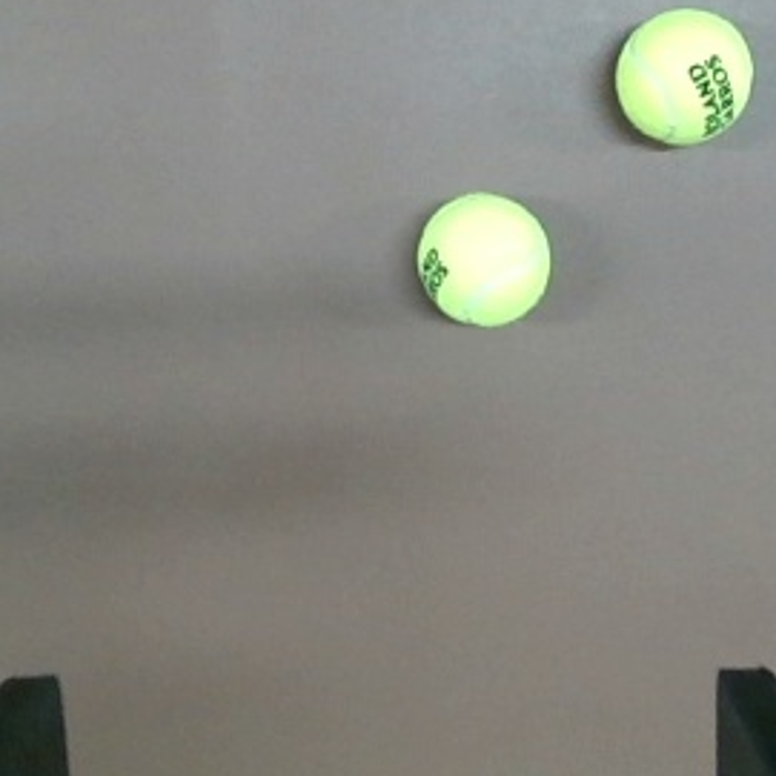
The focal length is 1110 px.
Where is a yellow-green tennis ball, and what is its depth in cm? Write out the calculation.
Location: (488, 262)
Edge pixels: (483, 193), (483, 325)
Size in pixels = 325 - 193 = 132 px
True size: about 6.7 cm
Depth = focal length * true size / size in pixels = 1110 * 6.7 / 132 = 56.3 cm
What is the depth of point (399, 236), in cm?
60.8
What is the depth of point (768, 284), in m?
0.613
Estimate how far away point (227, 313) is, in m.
0.613
